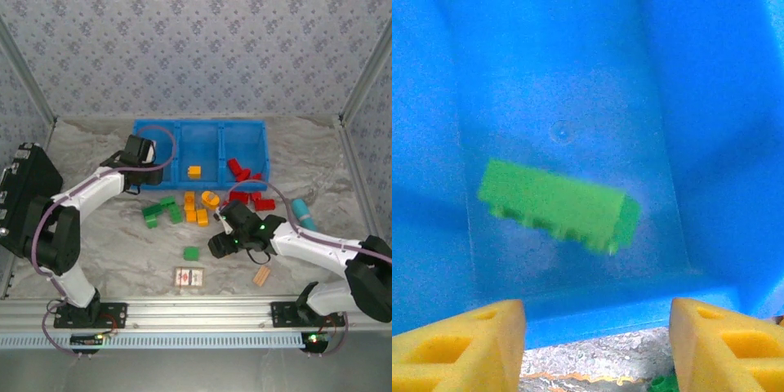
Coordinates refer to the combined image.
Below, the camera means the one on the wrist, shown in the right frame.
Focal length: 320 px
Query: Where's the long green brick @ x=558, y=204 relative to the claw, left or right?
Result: left
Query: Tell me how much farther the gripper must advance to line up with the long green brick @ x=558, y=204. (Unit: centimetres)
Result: 5.8 cm
